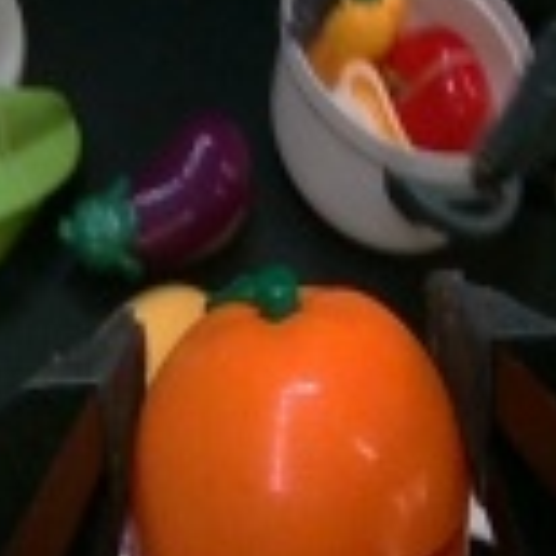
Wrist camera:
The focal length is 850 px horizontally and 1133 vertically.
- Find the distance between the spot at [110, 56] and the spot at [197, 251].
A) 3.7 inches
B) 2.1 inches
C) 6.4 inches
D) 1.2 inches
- A
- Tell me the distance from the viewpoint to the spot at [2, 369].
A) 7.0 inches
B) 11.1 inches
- B
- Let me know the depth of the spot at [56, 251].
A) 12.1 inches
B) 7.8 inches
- A
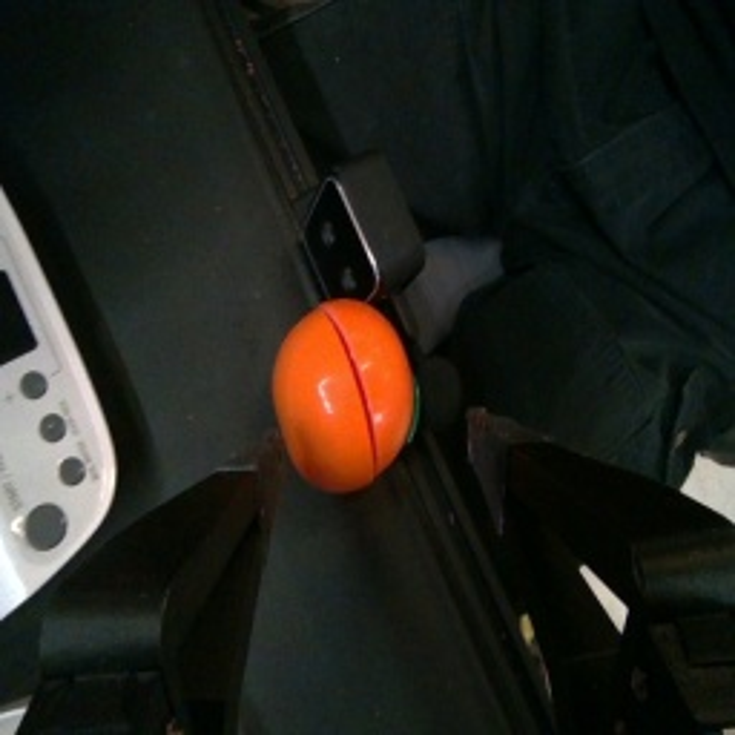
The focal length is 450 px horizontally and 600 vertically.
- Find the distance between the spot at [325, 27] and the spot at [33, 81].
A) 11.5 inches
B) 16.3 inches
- A
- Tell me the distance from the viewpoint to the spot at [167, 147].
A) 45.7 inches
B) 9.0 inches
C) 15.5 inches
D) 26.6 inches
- B
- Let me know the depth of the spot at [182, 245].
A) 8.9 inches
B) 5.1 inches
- A
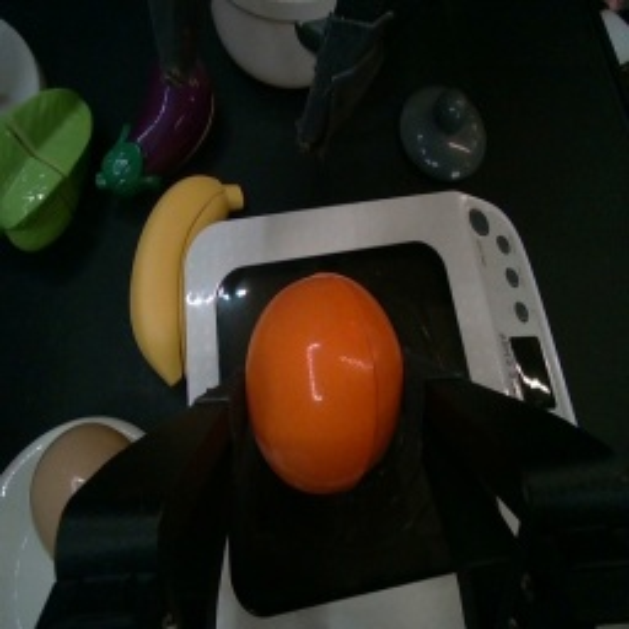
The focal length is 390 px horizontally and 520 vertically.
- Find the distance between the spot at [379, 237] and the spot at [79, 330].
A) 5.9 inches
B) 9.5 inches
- A
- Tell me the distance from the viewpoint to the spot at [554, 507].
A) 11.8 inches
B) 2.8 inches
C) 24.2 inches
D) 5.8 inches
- B
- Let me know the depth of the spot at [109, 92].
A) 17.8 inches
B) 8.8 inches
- B
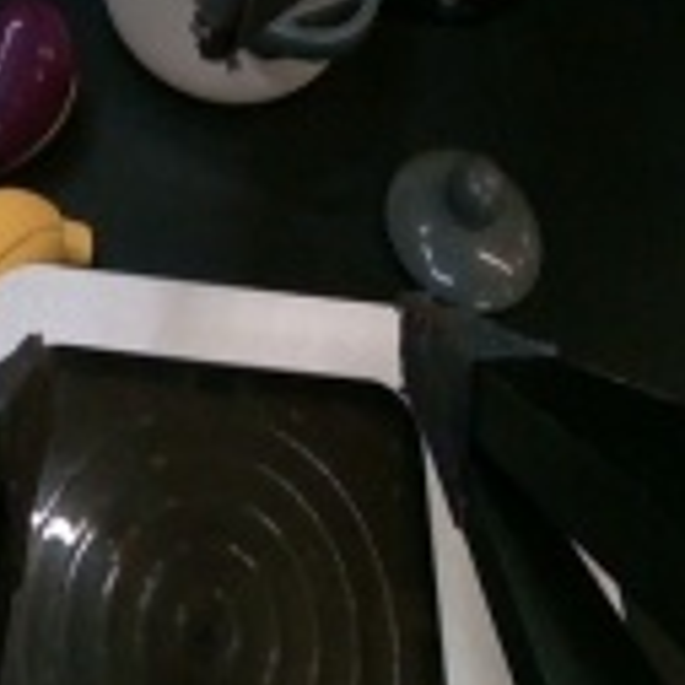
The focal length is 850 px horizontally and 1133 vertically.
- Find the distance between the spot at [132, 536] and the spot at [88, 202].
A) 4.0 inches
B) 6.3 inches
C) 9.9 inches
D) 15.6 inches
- A
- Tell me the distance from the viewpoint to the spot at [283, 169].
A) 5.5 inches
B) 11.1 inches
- B
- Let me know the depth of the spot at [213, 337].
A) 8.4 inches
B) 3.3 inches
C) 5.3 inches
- A
